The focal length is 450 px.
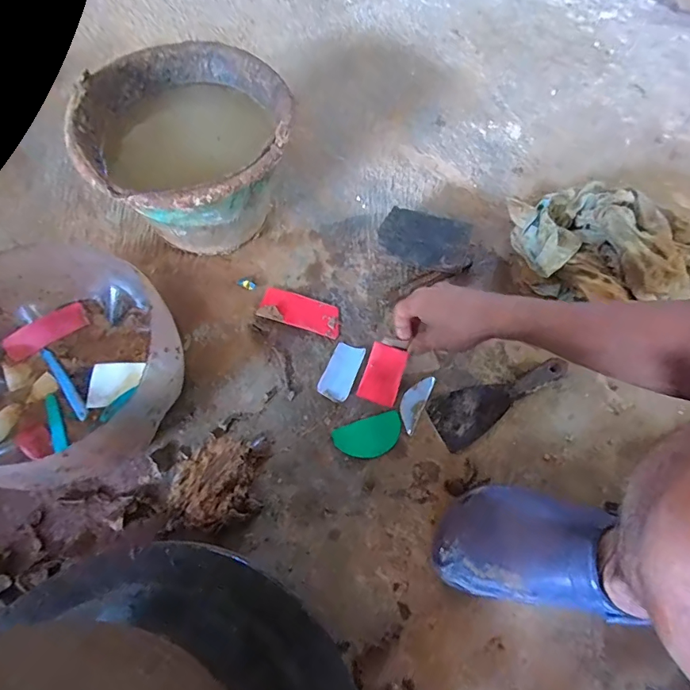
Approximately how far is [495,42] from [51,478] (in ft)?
3.282

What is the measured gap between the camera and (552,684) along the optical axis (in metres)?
0.442

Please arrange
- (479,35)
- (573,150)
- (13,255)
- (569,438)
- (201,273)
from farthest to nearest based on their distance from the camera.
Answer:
(479,35) > (573,150) > (201,273) > (569,438) > (13,255)

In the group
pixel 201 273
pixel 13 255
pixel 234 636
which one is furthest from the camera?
pixel 201 273

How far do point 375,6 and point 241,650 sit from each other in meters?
1.071

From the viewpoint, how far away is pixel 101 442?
0.396 m

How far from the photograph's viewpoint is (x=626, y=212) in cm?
56.3

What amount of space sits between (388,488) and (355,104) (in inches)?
24.82

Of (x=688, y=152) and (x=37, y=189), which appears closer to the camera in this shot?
(x=37, y=189)

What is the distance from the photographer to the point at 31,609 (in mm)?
362

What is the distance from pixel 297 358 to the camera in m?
0.571

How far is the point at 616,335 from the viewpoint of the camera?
37.7 cm

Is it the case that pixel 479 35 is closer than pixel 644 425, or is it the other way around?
pixel 644 425

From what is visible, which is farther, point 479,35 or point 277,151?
point 479,35

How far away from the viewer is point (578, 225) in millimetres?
619

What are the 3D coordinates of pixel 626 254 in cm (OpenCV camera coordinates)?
(34.7, -11.1, 55.2)

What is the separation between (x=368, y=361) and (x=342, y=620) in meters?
0.279

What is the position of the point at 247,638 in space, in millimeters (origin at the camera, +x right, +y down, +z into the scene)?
(-80, 240, 368)

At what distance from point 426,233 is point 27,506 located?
55.7 cm

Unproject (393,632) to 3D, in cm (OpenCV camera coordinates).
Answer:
(4.9, 28.7, 44.8)

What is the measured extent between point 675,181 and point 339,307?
59.2 cm

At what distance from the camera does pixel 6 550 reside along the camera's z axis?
17.81 inches

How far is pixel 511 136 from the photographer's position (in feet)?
2.478
